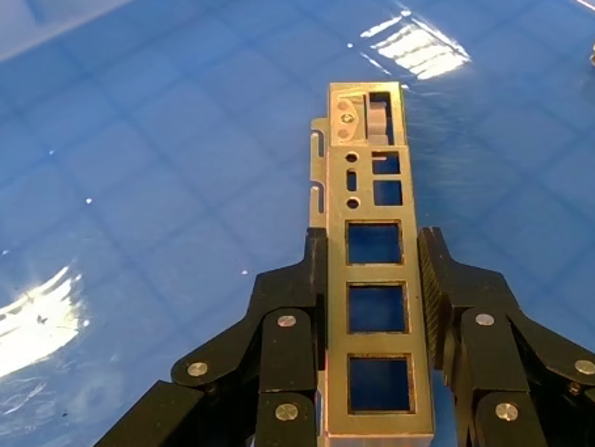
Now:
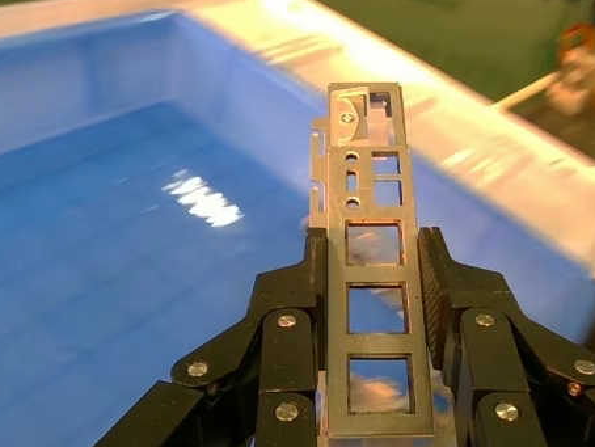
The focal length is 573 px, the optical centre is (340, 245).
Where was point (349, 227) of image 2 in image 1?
moved
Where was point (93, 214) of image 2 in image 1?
[271, 59]
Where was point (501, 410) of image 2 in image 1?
on the gripper
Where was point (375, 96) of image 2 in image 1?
moved
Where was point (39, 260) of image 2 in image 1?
[202, 129]
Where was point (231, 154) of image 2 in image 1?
out of view
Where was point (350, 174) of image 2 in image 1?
moved
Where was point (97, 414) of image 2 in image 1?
hidden
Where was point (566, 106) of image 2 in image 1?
out of view
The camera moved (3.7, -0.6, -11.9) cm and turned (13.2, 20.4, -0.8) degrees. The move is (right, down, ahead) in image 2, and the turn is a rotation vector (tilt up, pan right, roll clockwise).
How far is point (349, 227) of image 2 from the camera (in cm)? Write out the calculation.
Match in image 1: it moved, so can't triangulate
Depth ~ 17.7 cm
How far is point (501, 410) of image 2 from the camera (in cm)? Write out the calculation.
Match in image 1: it moves with the camera, so can't triangulate
Depth ~ 9.4 cm
